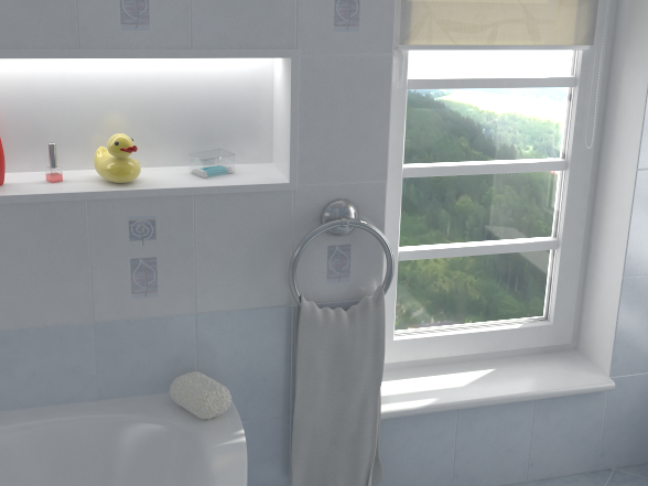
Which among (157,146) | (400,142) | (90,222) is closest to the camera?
(90,222)

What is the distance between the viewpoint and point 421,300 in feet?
9.69

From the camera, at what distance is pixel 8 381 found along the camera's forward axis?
8.15ft

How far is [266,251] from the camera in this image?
100 inches

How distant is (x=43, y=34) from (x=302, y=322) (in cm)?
94

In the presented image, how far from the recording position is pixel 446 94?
275 cm

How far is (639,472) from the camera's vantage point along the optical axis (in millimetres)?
3087

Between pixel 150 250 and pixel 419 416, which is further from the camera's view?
pixel 419 416

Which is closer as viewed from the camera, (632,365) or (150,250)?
(150,250)

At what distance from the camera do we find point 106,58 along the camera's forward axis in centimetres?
247

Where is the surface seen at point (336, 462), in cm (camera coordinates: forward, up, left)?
(273, -61, -4)

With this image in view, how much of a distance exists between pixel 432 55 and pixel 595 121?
1.76ft

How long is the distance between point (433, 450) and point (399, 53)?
45.9 inches

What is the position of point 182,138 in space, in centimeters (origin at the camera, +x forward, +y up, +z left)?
(259, 27, 37)

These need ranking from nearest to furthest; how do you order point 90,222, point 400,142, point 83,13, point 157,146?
point 83,13
point 90,222
point 157,146
point 400,142

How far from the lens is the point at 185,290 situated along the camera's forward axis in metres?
2.53

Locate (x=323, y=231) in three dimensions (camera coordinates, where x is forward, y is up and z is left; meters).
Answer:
(2.52, 0.03, 0.00)

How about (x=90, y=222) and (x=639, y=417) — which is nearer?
(x=90, y=222)

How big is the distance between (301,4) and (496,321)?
122 cm

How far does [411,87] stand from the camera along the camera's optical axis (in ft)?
8.91

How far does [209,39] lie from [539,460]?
1.64 metres

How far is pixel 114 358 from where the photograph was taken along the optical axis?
2.54 m

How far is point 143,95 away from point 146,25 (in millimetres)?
277
